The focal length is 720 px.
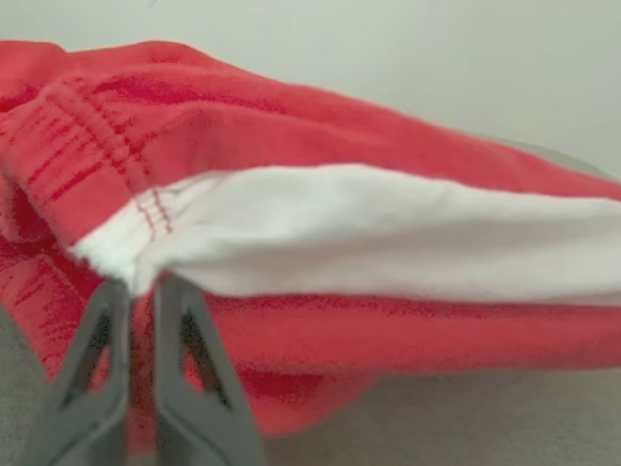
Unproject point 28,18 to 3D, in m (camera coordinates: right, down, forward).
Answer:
(-0.215, -0.168, 0.517)

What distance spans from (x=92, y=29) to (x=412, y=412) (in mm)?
426

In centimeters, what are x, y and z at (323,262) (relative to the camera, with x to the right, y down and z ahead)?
(0.2, 0.5, 12.6)

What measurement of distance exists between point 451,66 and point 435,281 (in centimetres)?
68.5

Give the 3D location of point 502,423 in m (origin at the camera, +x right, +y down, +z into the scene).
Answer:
(0.067, 0.069, 0.283)

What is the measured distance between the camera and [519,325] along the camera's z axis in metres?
0.163

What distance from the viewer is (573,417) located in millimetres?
311

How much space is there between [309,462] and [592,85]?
2.708ft

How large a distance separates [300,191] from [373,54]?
0.638 meters

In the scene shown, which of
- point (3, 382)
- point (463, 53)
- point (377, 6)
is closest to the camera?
point (3, 382)

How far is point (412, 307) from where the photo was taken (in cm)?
14.5

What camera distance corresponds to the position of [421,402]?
0.871 ft

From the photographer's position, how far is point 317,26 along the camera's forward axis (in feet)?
2.214

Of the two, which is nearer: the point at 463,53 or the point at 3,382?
the point at 3,382

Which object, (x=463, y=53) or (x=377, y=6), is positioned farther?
(x=463, y=53)

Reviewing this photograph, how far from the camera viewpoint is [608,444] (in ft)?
1.016

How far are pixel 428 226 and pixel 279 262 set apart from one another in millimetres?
31

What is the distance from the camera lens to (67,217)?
0.105 meters

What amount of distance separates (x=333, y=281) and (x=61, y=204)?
0.050 m

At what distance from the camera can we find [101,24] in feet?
1.821

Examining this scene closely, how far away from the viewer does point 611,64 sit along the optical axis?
0.929 m

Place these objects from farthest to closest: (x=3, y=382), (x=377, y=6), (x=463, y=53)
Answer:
(x=463, y=53) > (x=377, y=6) > (x=3, y=382)
